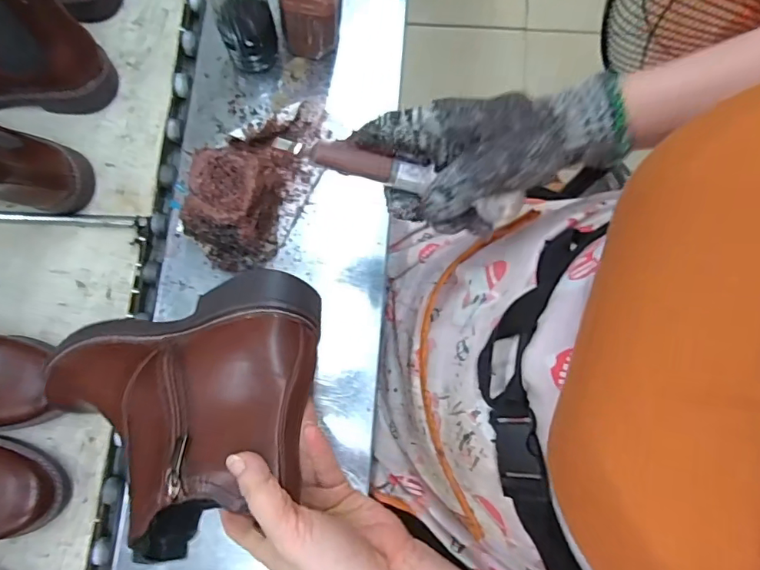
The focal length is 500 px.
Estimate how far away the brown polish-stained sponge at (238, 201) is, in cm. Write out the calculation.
Edges: (230, 145), (230, 271)
Actual span ~ 12.1 cm
Span in the image = 271 - 145 = 126 px
Distance from the camera = focal length * actual span / span in the image = 500 * 12.1 / 126 = 48.0 cm
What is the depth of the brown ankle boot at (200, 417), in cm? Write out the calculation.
Edges: (59, 408), (300, 278)
Actual span ~ 20.7 cm
Span in the image = sqrt((300 - 59)**2 + (408 - 278)**2) = 274 px
Distance from the camera = focal length * actual span / span in the image = 500 * 20.7 / 274 = 37.8 cm
